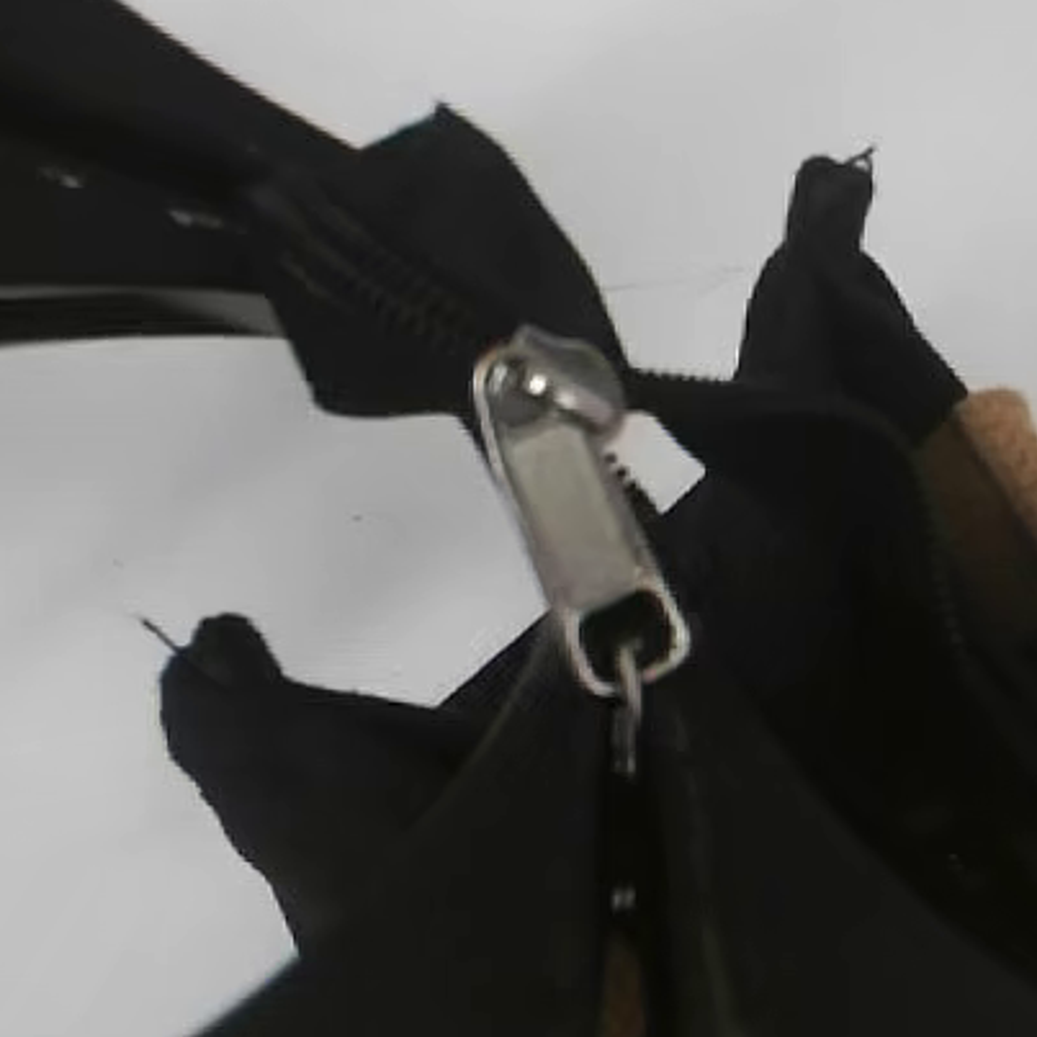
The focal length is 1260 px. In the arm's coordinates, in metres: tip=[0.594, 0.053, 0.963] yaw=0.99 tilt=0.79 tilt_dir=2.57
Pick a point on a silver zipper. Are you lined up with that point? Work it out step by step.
Silver zipper: at (577, 528)
Spot straight below the gripper: (624, 847)
Offset right in the image ≈ -0.005 m
Offset up in the image ≈ 0.015 m
Image right, in the arm's axes = (cos(yaw), sin(yaw)) = (cos(0.99), sin(0.99)) = (0.549, 0.836)
Image up, in the arm's axes = (-sin(yaw), cos(yaw)) = (-0.836, 0.549)
Move = offset right × image right + offset up × image up = -0.005 × (0.549, 0.836) + 0.015 × (-0.836, 0.549) = (-0.015, 0.004) m
Goal = tip + move = (0.594, 0.053) + (-0.015, 0.004) = (0.579, 0.057) m
Distance to move = √((-0.015)² + 0.004²) = 0.016 m
Lined up (within 0.02 m)? 0.016 < 0.02, so yes
